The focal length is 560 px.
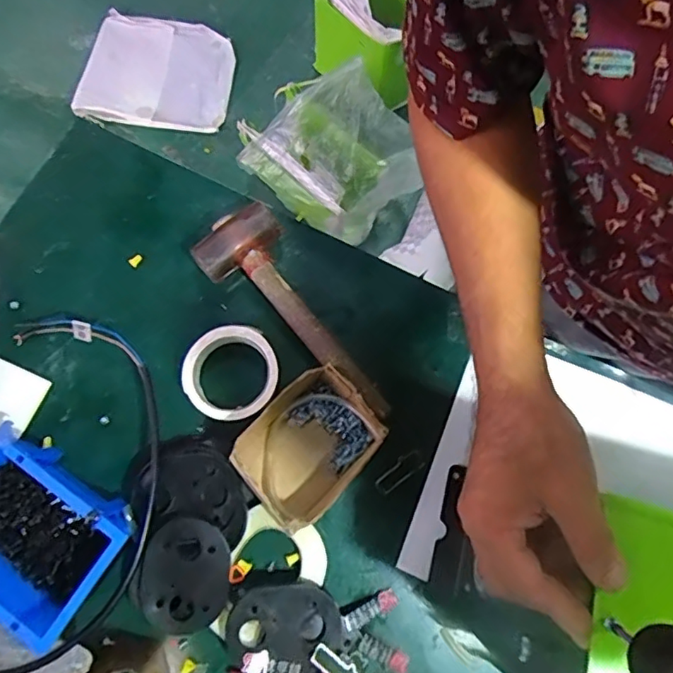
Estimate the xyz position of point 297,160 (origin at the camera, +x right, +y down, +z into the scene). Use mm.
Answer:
(-83, -380, 1161)

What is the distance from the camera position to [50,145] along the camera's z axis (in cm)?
144.5

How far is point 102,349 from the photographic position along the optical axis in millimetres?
629

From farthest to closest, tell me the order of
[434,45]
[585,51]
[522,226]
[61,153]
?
[61,153] → [522,226] → [434,45] → [585,51]

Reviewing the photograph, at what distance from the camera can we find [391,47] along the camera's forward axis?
4.160 ft

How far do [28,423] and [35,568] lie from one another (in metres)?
0.142

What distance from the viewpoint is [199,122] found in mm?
1486

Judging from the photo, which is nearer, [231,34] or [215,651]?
[215,651]

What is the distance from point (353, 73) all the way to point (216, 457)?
0.819 meters

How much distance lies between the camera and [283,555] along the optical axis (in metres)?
0.596

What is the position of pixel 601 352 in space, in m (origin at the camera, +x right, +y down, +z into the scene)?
(0.259, 0.013, 0.554)

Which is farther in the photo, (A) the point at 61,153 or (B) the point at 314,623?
(A) the point at 61,153

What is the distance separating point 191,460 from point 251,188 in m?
0.982

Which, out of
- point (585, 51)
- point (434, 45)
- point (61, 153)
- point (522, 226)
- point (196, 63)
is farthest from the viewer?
point (196, 63)

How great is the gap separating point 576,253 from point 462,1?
0.211 meters

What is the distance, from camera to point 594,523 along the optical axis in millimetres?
324

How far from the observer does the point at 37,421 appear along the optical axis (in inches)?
23.85

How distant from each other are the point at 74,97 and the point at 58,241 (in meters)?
1.059

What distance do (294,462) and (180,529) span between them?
0.407 ft

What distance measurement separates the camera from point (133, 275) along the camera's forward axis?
643 millimetres

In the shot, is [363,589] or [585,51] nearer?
[585,51]

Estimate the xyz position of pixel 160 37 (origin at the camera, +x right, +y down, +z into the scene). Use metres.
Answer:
(-0.501, -0.853, 1.492)

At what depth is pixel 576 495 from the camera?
0.321 m
